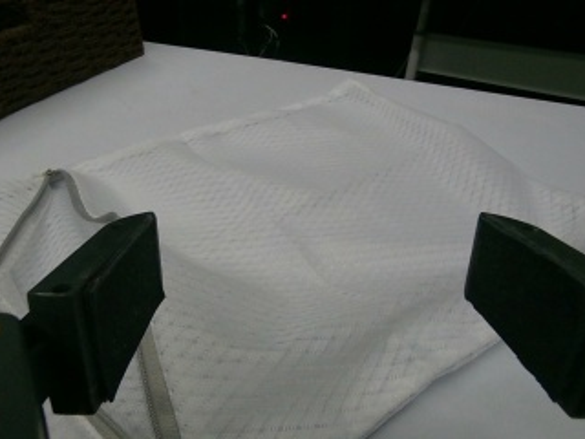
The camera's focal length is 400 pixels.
Operator: camera to the spot at pixel 404,321 distance pls
Report lengths in inches. Digits only.
Robot: 7.9
Operator: The spot at pixel 381,324 and the spot at pixel 141,405: distance? Report lengths in inches. Digits only.
Robot: 4.5
Operator: Depth reading at the spot at pixel 445,143? Report lengths in inches. Digits only.
Robot: 12.5
Operator: Depth check: is the spot at pixel 273,196 in front of the spot at pixel 117,130 from the camera's point of view?
Robot: Yes
Operator: Next: the spot at pixel 63,224 or the spot at pixel 141,405, which is closer to the camera?
Robot: spot at pixel 141,405
